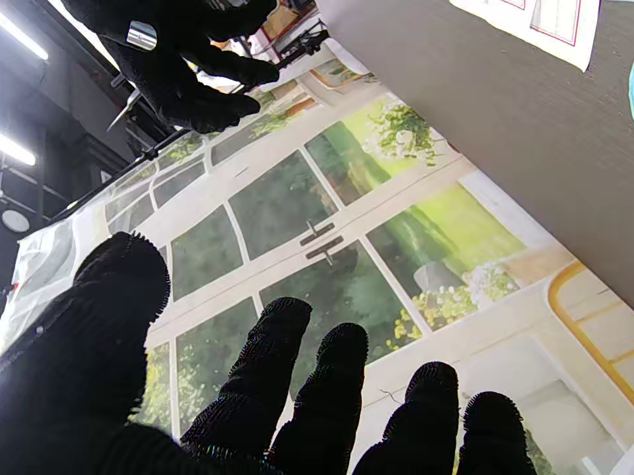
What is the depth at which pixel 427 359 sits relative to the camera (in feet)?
1.507

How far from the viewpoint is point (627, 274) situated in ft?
1.290

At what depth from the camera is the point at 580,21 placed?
27.4cm

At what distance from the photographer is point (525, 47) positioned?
13.59 inches

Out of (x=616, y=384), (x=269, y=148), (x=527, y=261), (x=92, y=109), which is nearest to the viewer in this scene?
(x=616, y=384)

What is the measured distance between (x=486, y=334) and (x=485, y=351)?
2.2cm

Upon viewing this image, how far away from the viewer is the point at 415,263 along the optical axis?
0.539m

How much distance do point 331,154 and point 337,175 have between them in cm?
6.7

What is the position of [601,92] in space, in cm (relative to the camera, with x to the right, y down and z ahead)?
(21.9, -11.2, 29.6)

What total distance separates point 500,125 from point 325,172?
0.328 m

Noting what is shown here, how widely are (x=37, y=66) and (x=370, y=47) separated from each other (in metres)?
3.861

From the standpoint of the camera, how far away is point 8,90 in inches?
117.64

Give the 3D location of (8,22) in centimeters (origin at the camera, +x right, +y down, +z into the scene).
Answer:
(-279.7, -195.1, 311.6)

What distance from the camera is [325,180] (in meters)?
0.707

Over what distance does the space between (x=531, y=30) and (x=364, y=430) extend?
0.447m

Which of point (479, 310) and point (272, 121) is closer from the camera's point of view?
point (479, 310)

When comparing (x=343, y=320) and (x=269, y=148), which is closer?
(x=343, y=320)

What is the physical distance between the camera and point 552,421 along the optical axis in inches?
15.31

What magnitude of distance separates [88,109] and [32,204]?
4.168 ft

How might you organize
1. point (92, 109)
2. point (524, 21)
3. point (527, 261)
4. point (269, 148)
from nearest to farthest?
point (524, 21), point (527, 261), point (269, 148), point (92, 109)

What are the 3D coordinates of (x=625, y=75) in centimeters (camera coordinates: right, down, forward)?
(21.4, -11.2, 26.8)

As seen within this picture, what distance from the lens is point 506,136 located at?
1.529ft
